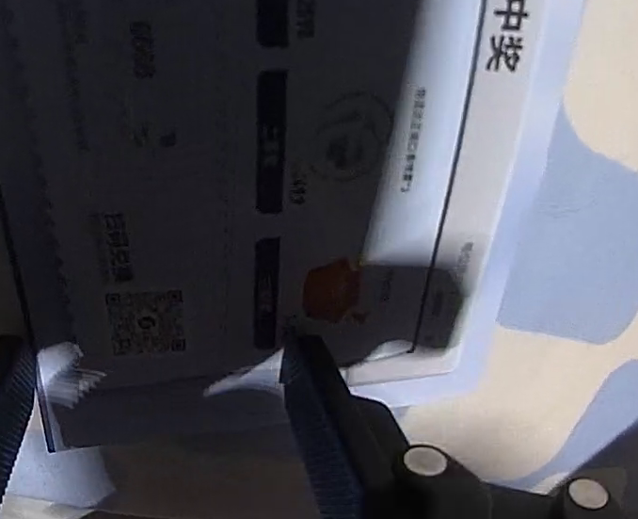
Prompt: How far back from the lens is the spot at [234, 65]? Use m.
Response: about 0.083 m

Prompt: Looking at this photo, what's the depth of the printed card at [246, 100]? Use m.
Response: about 0.086 m

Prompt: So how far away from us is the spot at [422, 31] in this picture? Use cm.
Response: about 8.7 cm

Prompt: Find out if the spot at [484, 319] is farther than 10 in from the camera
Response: no

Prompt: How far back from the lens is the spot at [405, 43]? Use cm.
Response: about 8.8 cm

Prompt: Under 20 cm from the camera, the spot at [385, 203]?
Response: yes

